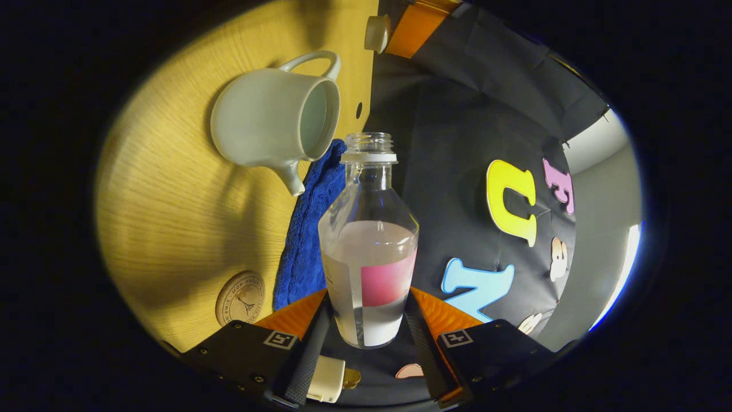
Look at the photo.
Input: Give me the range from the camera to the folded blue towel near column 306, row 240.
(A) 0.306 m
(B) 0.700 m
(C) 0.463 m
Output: A
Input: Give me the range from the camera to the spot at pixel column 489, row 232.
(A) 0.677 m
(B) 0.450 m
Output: B
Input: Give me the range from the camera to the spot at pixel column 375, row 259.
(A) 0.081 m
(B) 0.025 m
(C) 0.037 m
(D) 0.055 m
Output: A
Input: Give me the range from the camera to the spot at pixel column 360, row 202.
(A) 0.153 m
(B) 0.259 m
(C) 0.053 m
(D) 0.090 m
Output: D
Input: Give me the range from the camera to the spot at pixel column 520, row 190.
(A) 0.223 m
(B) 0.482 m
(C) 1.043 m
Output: B
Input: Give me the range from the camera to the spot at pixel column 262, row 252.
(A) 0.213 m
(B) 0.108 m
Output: A
